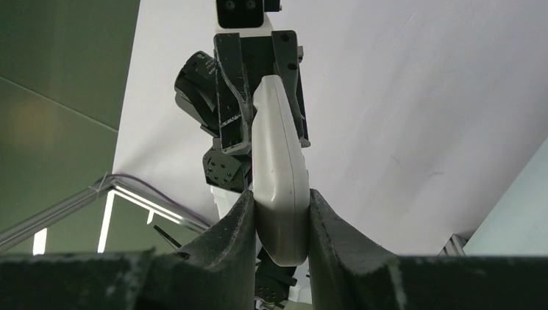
Seen from the camera, which is farther off, the remote control @ (279, 164) or point (132, 75)?
(A) point (132, 75)
(B) the remote control @ (279, 164)
(A) point (132, 75)

How far away from the viewer does point (209, 181) sit?
(A) 100 cm
(B) 42 cm
(C) 64 cm
(D) 27 cm
(B) 42 cm

Please verify whether the lens is less than 6 cm from point (229, 248).
(A) No
(B) Yes
(A) No

Give me the range from the camera to point (428, 31).
(A) 31 cm
(B) 15 cm
(C) 64 cm
(C) 64 cm

I need to know which is nearer the camera, point (187, 89) or point (269, 300).
(A) point (187, 89)
(B) point (269, 300)
(A) point (187, 89)

What's the depth to point (98, 89)?
(A) 67 cm
(B) 112 cm
(B) 112 cm

Give the 3D distance separating point (209, 181) and the remote control @ (279, 164).
(A) 54 cm
(B) 30 cm
(C) 16 cm
(B) 30 cm

